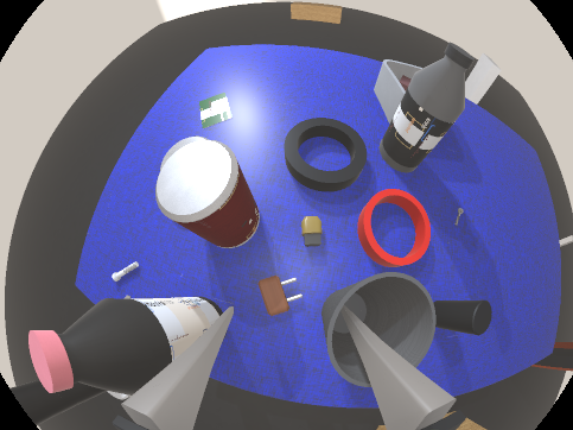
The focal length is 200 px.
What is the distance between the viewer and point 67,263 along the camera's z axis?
0.868 metres

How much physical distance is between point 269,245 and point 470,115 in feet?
1.844

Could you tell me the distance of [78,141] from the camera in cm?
131.4

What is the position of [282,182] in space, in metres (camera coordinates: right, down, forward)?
(-0.005, -0.042, 0.259)

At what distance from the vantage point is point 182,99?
338 millimetres

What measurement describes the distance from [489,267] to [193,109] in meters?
0.588

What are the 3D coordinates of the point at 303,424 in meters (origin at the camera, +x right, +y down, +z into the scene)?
(0.077, 0.978, 0.583)

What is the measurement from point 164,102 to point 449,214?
1.888ft

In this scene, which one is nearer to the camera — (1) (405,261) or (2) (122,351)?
(2) (122,351)

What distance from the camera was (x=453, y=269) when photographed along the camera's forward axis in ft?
0.685

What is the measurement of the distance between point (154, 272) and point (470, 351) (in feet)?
1.548

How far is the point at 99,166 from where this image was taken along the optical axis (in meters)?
1.131

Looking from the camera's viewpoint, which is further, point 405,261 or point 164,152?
point 164,152

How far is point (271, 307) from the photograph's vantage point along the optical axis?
0.194m

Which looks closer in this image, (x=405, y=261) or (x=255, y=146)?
(x=405, y=261)

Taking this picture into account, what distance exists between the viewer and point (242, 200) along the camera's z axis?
0.164m

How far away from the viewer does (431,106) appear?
149mm
